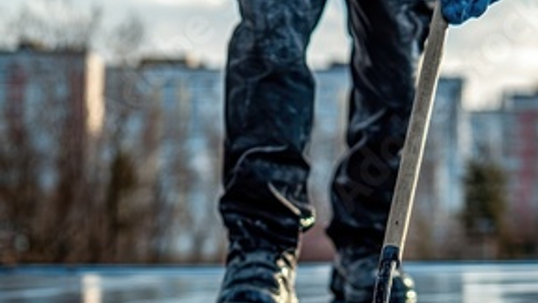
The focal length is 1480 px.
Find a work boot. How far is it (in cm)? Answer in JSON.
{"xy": [365, 277], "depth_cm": 345.7}
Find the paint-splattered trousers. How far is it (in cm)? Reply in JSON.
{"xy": [288, 15], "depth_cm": 310.8}
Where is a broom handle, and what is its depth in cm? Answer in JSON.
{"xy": [411, 156], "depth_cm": 256.6}
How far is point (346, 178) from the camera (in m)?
3.57
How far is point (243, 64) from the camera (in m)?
3.12
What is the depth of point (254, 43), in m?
3.11
